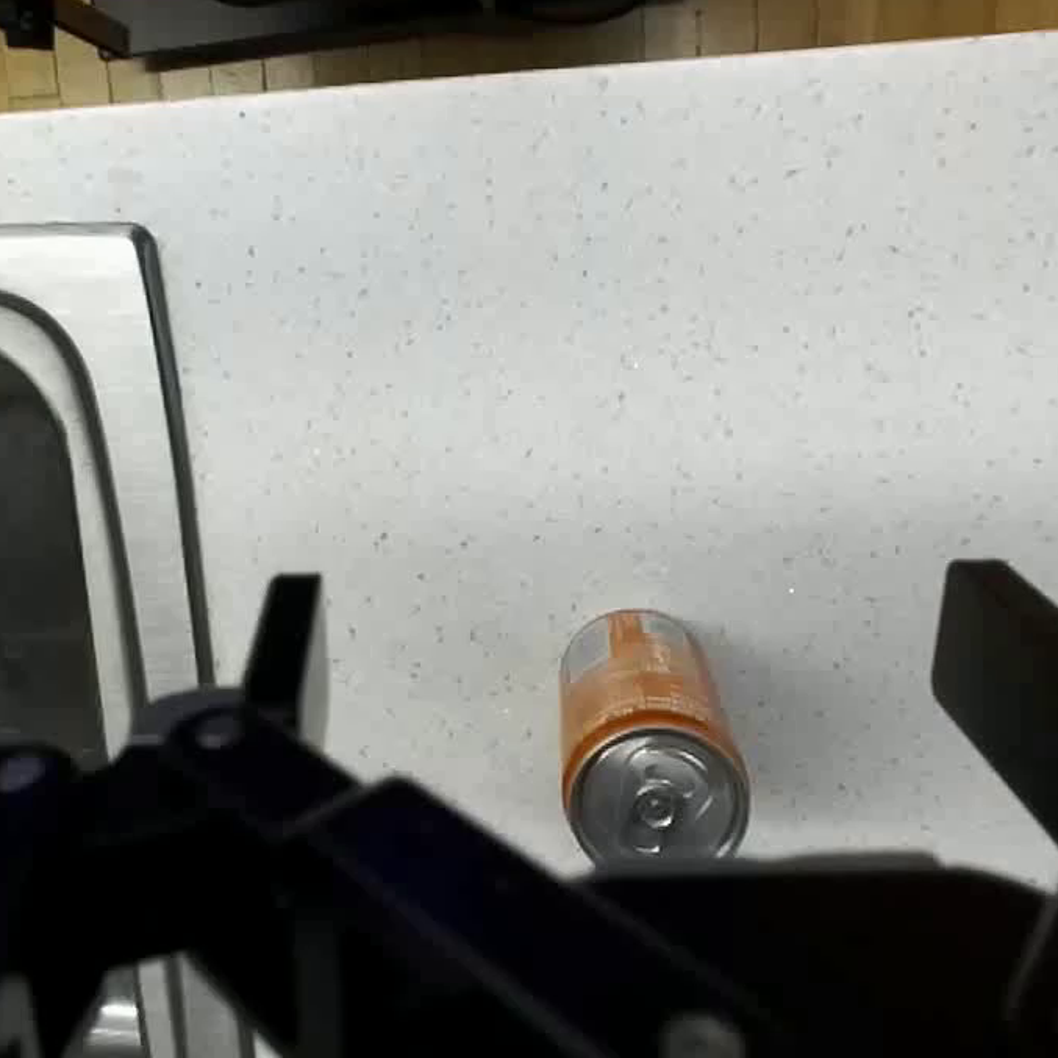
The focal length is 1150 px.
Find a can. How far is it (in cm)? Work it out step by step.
Location: (654, 774)
Edge pixels: (562, 738), (729, 730)
Apparent size = √((729 - 562)² + (738 - 730)²) = 167 px
Real size ≈ 5.1 cm
Distance from the camera = focal length · real size / apparent size = 1150 · 5.1 / 167 = 35.1 cm
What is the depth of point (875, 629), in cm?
43.0
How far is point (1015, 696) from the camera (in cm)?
14.1
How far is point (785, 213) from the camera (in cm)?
40.2
